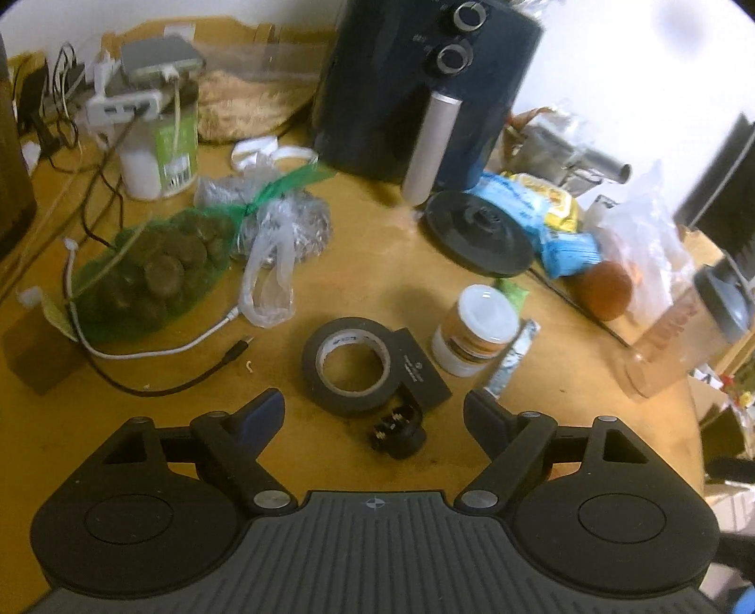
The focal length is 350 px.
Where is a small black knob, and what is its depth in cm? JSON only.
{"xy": [399, 432], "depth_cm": 21.8}
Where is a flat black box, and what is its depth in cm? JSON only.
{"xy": [420, 373], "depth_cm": 27.2}
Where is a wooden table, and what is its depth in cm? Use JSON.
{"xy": [359, 284], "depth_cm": 33.1}
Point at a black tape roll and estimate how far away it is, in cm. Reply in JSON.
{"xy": [349, 364], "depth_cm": 27.8}
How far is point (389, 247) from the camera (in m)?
0.374
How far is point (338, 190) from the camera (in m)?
0.414
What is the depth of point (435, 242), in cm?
40.3
